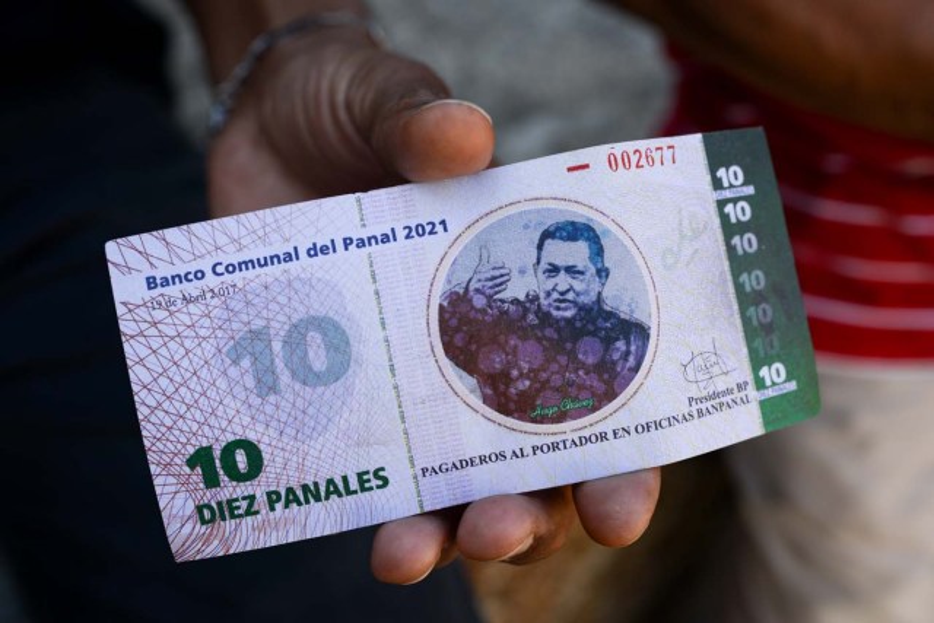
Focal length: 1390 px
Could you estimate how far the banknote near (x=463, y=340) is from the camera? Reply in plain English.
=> 0.302 m, roughly.
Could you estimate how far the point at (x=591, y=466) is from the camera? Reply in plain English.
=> 0.303 m, roughly.
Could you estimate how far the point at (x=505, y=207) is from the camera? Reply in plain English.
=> 0.300 m, roughly.
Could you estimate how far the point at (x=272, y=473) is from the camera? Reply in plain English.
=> 0.300 m, roughly.
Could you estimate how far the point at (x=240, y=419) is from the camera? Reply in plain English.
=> 0.298 m, roughly.
